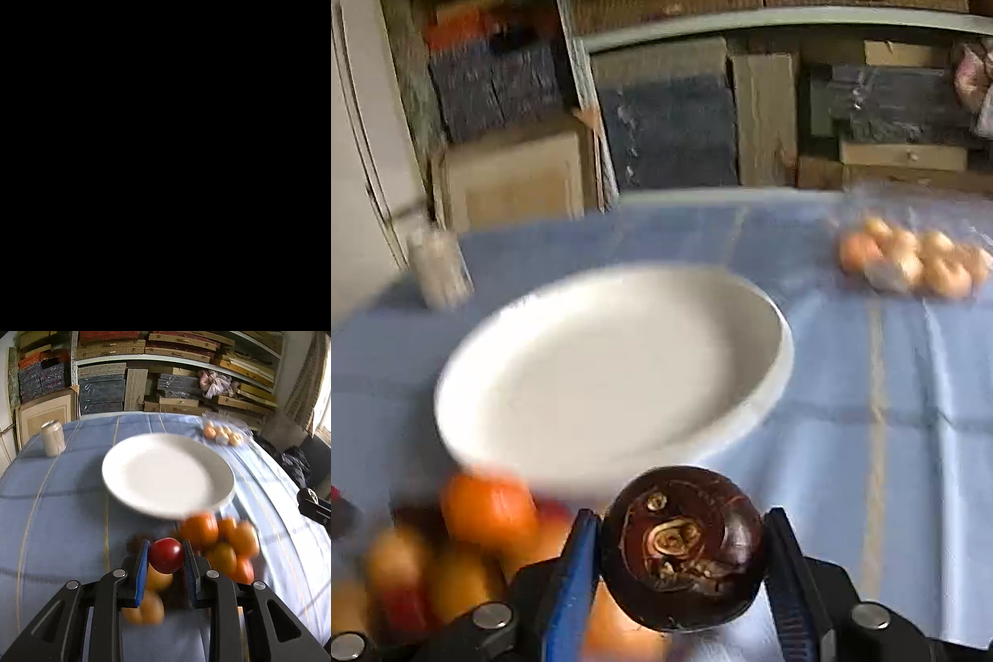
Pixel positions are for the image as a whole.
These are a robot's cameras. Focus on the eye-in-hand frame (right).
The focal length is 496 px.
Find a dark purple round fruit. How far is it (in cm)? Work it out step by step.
Position in the image: (683, 551)
Endpoints: (599, 557), (762, 541)
Size in pixels = sqrt((762 - 599)^2 + (557 - 541)^2) = 164 px
True size: about 3.7 cm
Distance = focal length * true size / size in pixels = 496 * 3.7 / 164 = 11.2 cm
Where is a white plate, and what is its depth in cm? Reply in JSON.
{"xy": [607, 371], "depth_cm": 37.5}
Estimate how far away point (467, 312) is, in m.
0.517
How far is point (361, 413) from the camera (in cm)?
39.8
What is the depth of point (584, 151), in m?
1.272
